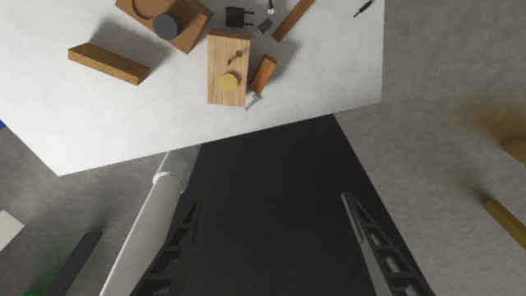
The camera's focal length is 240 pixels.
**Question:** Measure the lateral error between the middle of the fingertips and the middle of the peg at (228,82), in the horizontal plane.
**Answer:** 0.08m

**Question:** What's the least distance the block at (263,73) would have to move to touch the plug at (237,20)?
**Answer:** 0.05m

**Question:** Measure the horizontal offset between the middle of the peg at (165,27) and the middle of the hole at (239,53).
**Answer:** 0.12m

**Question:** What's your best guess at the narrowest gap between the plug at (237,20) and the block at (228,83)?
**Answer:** 0.01m

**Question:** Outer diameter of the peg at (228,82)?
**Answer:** 0.03m

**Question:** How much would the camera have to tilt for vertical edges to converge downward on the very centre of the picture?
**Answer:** 35 degrees

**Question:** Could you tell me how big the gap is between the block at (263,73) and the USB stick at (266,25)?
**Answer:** 0.03m

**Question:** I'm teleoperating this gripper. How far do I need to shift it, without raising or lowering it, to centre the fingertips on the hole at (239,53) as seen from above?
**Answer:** 0.05m

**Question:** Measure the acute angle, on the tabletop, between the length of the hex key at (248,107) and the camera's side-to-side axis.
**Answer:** 44 degrees

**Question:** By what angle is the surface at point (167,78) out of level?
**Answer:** 0 degrees

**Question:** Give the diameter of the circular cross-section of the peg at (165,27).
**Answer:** 0.04m

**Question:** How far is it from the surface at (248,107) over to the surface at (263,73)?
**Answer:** 0.10m

